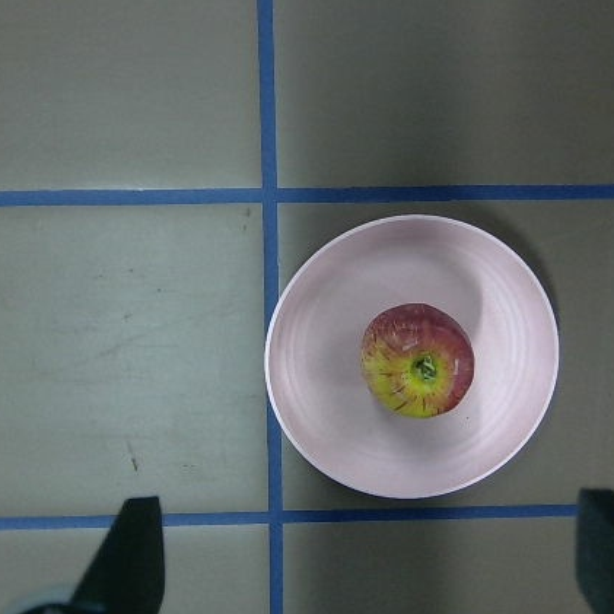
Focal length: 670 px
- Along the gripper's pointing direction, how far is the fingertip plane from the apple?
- 24.8 cm.
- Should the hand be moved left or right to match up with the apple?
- Right.
